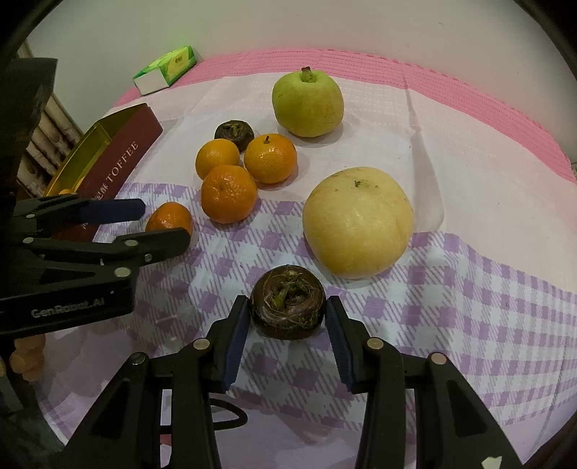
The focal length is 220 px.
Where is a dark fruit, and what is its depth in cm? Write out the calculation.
Location: (287, 302)
Edges: (285, 265), (291, 339)
Size in pixels = √((291 − 285)² + (339 − 265)²) = 74 px
Physical size ≈ 4.0 cm
Distance = focal length × physical size ÷ size in pixels = 220 × 4.0 ÷ 74 = 11.9 cm
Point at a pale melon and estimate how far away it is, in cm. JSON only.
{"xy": [357, 222], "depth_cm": 10.1}
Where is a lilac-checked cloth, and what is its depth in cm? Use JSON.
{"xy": [451, 325], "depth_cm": 9.8}
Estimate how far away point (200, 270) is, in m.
0.15
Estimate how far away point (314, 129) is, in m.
0.17
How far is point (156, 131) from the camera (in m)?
0.23
